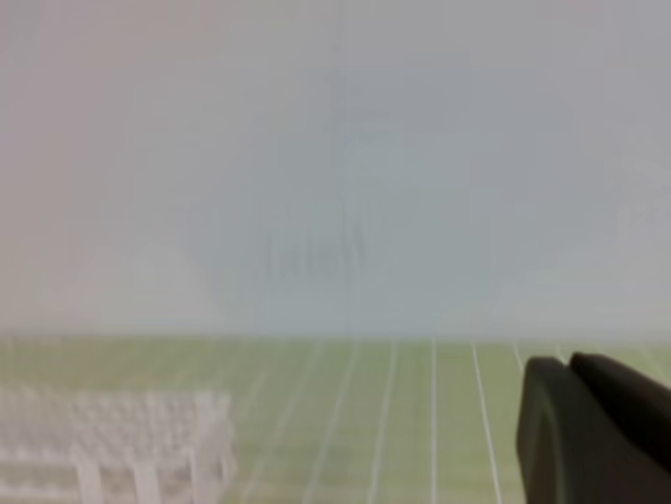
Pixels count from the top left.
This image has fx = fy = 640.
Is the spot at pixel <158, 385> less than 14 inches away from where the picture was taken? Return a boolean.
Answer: False
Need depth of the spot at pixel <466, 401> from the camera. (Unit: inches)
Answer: ~24.5 inches
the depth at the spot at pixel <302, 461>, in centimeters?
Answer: ~52.9 centimeters
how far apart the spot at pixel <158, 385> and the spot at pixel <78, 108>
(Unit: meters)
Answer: ~0.365 meters
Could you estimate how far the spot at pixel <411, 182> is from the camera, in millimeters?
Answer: ~739 millimeters
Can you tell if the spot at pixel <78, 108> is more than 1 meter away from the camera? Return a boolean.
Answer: False
